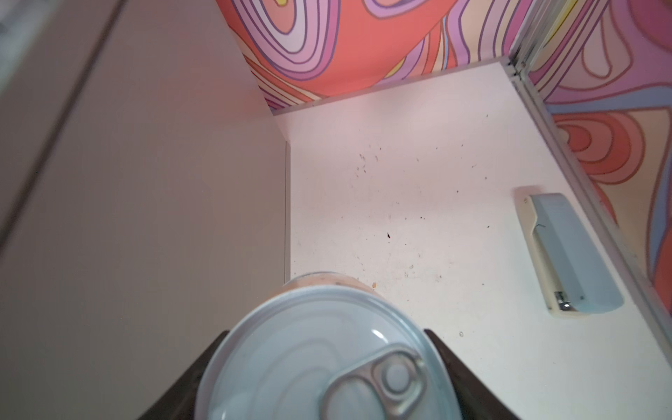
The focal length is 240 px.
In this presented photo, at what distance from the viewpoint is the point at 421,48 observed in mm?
487

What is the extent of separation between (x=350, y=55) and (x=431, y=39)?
16.4cm

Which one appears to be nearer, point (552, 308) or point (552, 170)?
point (552, 308)

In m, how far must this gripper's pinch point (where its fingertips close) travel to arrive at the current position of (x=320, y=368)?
0.023

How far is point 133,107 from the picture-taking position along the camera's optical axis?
0.495 feet

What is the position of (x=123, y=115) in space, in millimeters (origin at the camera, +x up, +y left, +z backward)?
(54, 121, -143)

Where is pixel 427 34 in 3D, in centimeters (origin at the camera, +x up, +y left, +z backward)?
(32.4, -20.9, -46.5)

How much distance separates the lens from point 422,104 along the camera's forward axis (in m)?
0.480

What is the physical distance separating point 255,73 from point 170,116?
39.6cm

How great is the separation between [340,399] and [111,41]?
211 millimetres

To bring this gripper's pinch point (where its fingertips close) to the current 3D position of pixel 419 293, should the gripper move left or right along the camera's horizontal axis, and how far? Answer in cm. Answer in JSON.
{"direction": "right", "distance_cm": 14.5}

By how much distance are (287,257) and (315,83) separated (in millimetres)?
377

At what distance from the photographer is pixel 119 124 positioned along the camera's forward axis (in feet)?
0.460

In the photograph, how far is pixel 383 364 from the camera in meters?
0.071

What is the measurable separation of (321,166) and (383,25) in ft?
0.906

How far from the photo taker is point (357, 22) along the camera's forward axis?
0.440m

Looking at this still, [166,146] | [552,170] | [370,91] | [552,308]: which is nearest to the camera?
[166,146]

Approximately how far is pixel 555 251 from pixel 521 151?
0.181 meters

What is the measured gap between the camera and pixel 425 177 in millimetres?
417

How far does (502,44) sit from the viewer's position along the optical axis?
1.601 feet

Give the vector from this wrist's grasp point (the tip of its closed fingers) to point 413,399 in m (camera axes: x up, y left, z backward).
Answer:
(-0.002, -0.028, 0.025)

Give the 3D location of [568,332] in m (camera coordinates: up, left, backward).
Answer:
(-0.146, -0.311, -0.297)

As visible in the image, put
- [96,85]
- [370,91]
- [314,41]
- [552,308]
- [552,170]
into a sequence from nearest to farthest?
[96,85] < [552,308] < [552,170] < [314,41] < [370,91]

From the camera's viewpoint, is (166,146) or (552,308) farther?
(552,308)

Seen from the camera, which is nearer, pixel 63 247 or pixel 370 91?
pixel 63 247

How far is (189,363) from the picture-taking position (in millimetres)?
170

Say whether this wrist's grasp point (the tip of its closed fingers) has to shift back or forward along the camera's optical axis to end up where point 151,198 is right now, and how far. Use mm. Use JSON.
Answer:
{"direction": "forward", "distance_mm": 61}
